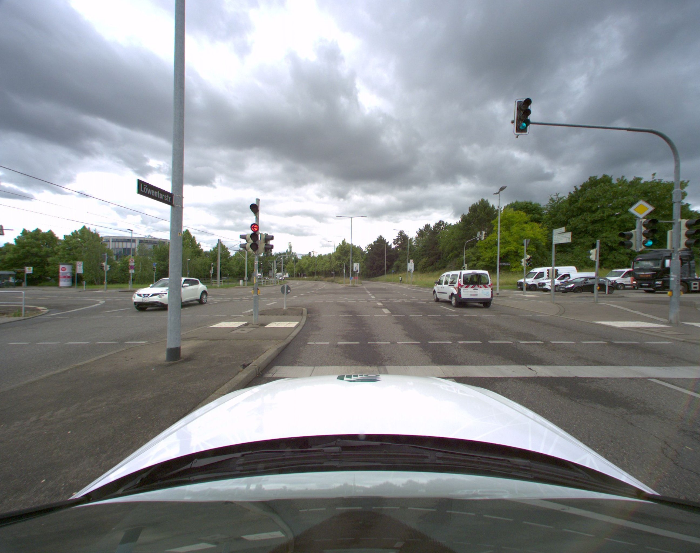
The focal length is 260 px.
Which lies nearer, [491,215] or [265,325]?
[265,325]

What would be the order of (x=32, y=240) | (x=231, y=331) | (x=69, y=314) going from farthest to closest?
(x=32, y=240)
(x=69, y=314)
(x=231, y=331)

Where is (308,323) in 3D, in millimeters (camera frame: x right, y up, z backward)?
(-1510, -1540, -8416)

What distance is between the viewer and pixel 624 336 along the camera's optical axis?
6.45 m

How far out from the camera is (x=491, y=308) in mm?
12004

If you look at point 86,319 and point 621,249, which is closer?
point 86,319

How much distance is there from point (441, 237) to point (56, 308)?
6581 cm

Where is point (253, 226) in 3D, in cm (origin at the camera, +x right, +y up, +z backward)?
(-306, 144, -786)

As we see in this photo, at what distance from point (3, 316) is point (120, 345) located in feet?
36.6

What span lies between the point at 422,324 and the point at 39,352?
29.8 feet

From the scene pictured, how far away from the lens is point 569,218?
4646cm

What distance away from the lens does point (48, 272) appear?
5361 cm

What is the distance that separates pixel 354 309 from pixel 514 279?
112 ft

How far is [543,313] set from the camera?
34.4ft

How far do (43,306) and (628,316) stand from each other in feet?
89.6

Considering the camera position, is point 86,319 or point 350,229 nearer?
point 86,319

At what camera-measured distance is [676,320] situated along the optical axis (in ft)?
25.9

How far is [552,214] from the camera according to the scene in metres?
56.0

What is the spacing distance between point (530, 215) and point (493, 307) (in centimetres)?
5653

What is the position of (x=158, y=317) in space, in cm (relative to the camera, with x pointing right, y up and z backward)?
(-766, -164, -1020)

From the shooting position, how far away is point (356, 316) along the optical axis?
9.83 m

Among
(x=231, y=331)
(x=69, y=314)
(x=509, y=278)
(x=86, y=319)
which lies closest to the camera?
(x=231, y=331)

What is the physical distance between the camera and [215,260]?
226 ft
